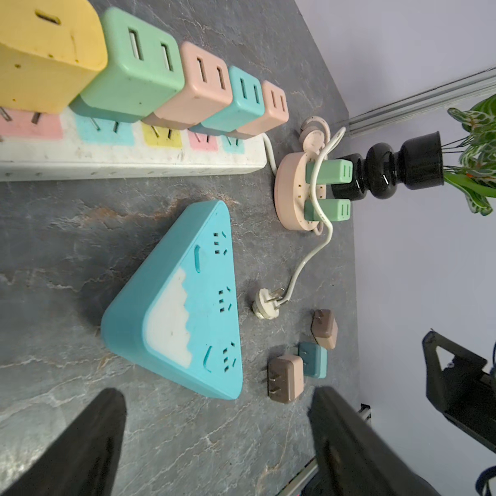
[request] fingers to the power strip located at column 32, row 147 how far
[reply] About 12.6 centimetres from the power strip located at column 32, row 147.
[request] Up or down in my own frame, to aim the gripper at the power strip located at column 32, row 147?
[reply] In the gripper's frame, pointing straight at the power strip located at column 32, row 147 requires the gripper to move up.
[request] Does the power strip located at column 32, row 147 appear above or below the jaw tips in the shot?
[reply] In the shot, the power strip located at column 32, row 147 is above the jaw tips.
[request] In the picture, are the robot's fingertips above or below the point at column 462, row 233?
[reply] In the picture, the robot's fingertips are below the point at column 462, row 233.
